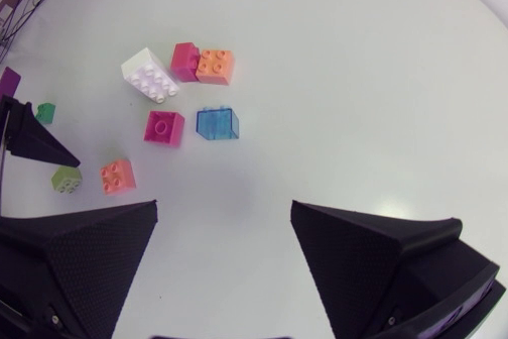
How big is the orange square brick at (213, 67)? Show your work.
Physical size ≈ 3.4 cm
Opposite edges: (198, 67), (232, 67)
Size in pixels = 232 - 198 = 34 px
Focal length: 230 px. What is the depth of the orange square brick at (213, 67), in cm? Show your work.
Distance from the camera = focal length · physical size / size in pixels = 230 · 3.4 / 34 = 23.0 cm
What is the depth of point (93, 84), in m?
0.28
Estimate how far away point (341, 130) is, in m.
0.19
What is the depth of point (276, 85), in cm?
21.6
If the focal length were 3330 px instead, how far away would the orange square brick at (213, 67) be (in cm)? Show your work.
Distance from the camera = focal length · physical size / size in pixels = 3330 · 3.4 / 34 = 333.0 cm
